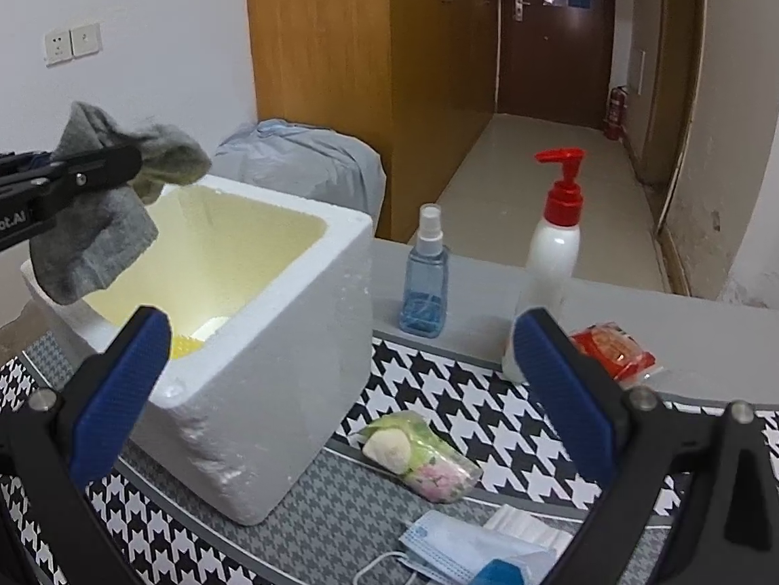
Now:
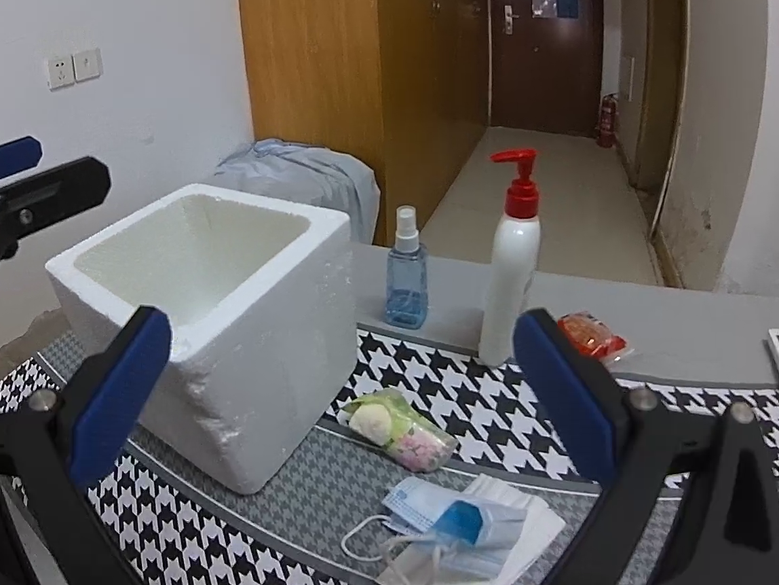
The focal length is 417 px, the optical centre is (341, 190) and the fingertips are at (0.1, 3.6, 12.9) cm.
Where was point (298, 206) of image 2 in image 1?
[313, 205]
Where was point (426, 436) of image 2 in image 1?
[448, 466]
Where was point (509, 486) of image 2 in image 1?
[533, 518]
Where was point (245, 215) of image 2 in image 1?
[251, 210]
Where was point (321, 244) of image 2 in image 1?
[341, 254]
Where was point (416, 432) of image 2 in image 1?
[438, 462]
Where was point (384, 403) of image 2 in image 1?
[403, 428]
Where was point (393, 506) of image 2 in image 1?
[412, 544]
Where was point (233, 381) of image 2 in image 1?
[237, 419]
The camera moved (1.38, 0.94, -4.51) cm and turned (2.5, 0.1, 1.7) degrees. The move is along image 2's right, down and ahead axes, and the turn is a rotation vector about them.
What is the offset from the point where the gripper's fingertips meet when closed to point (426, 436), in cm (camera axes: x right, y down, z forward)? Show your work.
Same point in image 1: (448, 466)
Lens distortion: too large to triangulate
Depth by eye ≈ 26.0 cm
Right of the camera ≈ 6.2 cm
Down from the camera ≈ 17.8 cm
From the fingertips = (right, down, depth) - fingertips = (6.2, 17.8, 26.0) - (0.1, 3.6, 12.9) = (6.1, 14.2, 13.1) cm
If I closed now, would that point be between the fingertips? no
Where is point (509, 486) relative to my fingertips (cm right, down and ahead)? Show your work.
Same point in image 1: (533, 518)
Lens distortion: too large to triangulate
Depth by eye ≈ 22.4 cm
Right of the camera ≈ 12.0 cm
Down from the camera ≈ 21.2 cm
From the fingertips = (right, down, depth) - fingertips = (12.0, 21.2, 22.4) - (0.1, 3.6, 12.9) = (11.9, 17.6, 9.5) cm
If I closed now, would that point be between the fingertips? no
